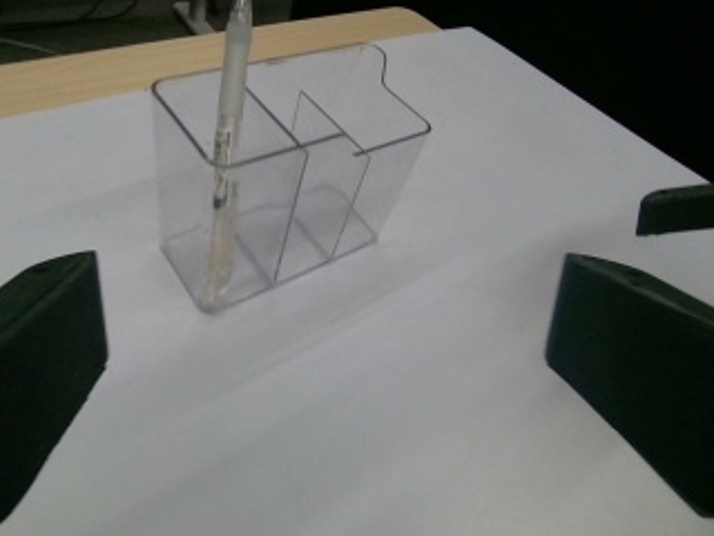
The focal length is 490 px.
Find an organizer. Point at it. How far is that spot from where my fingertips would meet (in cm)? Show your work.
Where the fingertips would meet: pixel (337, 276), depth: about 11.2 cm
Organizer: pixel (300, 217), depth: about 23.9 cm
Ahead = object depth - fingertip depth = 23.9 - 11.2 = 12.7 cm
Right of the fingertips: about -0.7 cm
Down from the fingertips: about -2.7 cm
Total distance = sqrt(ahead^2 + right^2 + down^2) = sqrt(12.7^2 + (-0.7)^2 + (-2.7)^2) = 13.0 cm
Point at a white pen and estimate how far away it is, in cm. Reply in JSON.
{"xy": [219, 213], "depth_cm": 20.2}
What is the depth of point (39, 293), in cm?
7.6
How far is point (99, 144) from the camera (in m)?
0.33
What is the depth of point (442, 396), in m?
0.26
